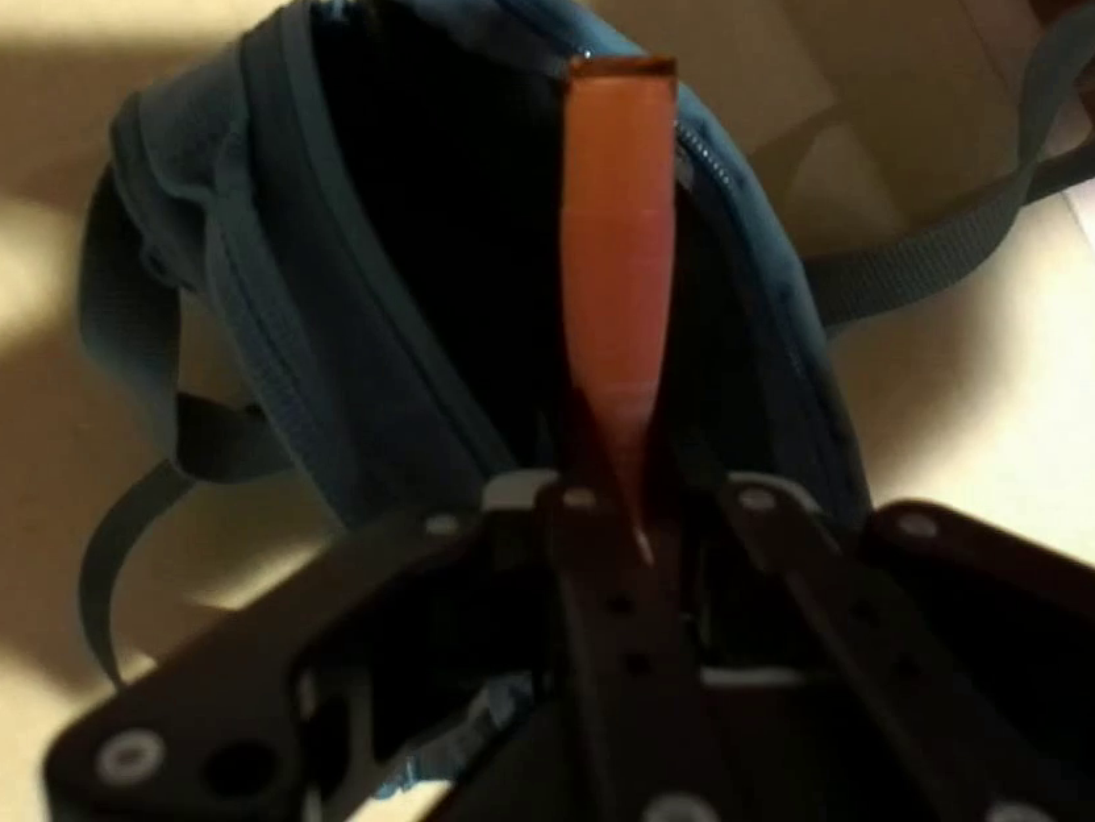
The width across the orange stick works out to 1.6 cm.
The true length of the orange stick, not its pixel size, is 6.4 cm.
